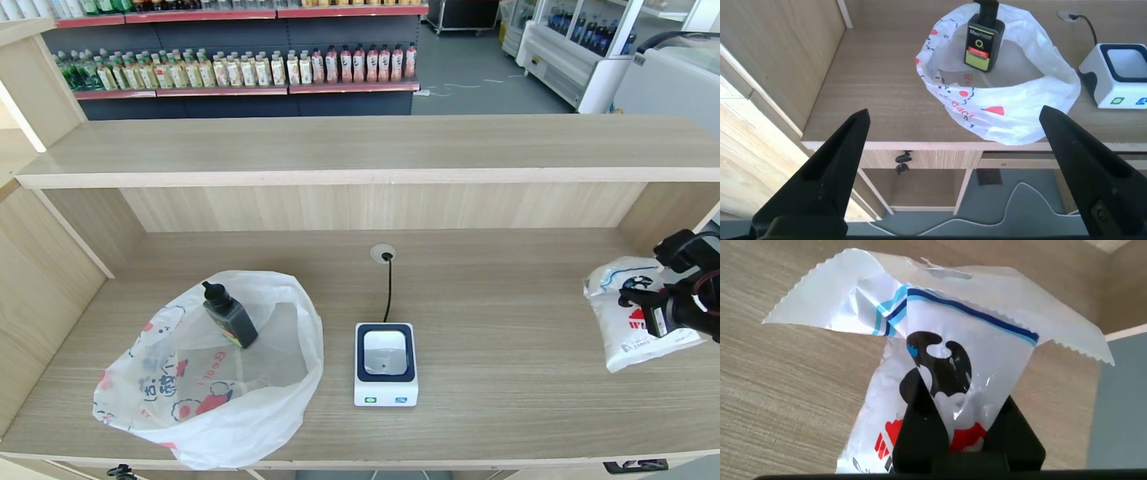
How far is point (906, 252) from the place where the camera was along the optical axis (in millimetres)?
256

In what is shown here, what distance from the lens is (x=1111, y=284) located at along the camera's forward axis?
0.952 feet

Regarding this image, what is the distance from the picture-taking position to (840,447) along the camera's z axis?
0.689ft

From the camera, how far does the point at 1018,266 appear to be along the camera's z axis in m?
0.29
